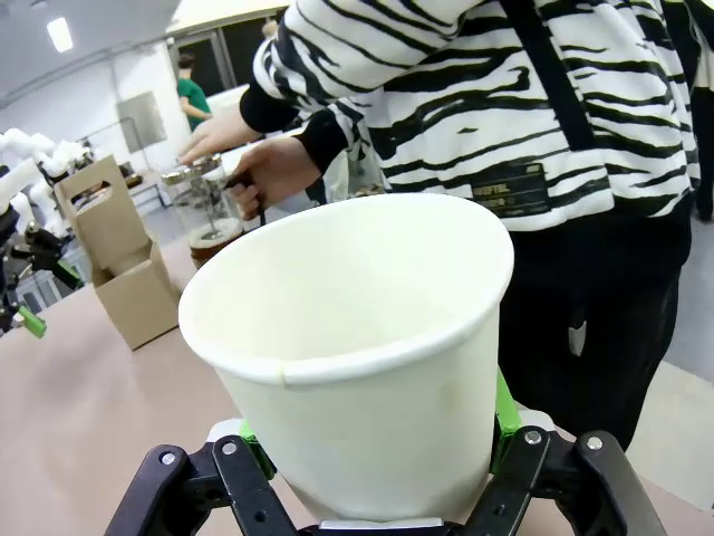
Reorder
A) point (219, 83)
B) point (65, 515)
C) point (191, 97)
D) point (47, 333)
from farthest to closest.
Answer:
point (219, 83) → point (191, 97) → point (47, 333) → point (65, 515)

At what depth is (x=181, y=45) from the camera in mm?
5171

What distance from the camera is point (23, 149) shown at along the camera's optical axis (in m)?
1.59

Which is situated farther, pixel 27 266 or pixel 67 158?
pixel 67 158

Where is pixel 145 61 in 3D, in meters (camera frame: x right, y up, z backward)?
(-3.209, 3.260, -4.971)

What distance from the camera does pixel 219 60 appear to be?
562.0 cm

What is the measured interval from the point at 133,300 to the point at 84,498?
244 mm

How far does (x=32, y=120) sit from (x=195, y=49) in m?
2.77

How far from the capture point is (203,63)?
549.7 cm

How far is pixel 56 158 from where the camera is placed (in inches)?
64.58

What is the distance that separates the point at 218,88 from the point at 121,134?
170.9 centimetres

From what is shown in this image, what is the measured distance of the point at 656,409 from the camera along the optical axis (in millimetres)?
1053

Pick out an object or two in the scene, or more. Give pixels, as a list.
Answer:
- glass press jug (206, 206)

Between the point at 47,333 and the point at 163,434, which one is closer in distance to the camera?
the point at 163,434

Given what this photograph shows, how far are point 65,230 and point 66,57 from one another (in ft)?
12.82

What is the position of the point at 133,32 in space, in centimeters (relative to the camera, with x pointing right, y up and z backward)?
(-315.8, 344.1, -437.0)

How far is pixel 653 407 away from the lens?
3.492ft

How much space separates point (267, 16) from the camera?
5.64m
